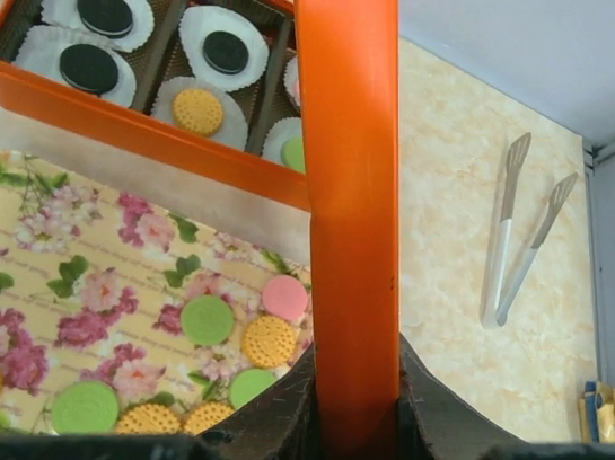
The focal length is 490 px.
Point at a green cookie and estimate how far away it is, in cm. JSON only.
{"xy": [207, 315], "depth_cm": 42.2}
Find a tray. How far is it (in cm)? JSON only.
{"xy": [84, 264], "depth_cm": 39.3}
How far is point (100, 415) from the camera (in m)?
0.362
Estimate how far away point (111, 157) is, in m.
0.433
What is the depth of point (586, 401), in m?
0.613
